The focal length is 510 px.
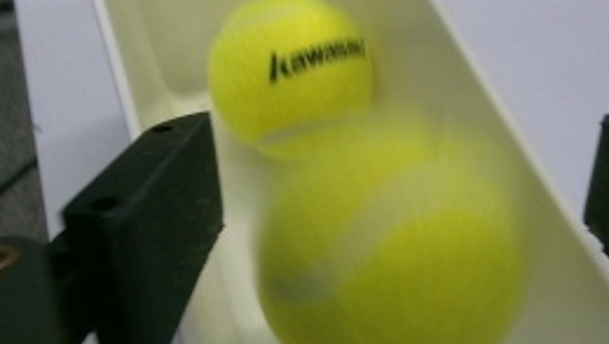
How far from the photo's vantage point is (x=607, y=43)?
0.870 ft

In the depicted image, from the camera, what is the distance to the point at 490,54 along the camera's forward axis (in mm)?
265

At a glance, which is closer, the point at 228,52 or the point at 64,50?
the point at 228,52

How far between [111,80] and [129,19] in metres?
0.079

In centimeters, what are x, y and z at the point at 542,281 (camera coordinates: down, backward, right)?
(3.1, -13.3, 6.6)

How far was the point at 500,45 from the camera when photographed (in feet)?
0.878

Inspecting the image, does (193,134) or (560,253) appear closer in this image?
(193,134)

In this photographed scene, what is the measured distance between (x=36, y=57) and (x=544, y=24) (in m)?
0.273

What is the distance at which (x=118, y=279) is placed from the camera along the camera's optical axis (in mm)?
76

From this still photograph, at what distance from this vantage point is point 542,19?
27.5 cm

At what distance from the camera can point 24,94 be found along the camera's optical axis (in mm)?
1149

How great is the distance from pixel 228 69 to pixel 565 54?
0.184m

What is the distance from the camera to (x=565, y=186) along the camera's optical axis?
0.224 meters

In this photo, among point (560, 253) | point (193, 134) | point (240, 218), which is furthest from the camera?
point (240, 218)

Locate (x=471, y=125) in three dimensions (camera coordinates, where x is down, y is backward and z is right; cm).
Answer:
(-1.4, -14.5, 4.9)

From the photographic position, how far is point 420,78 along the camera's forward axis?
0.169m

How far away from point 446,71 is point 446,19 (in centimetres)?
1.5

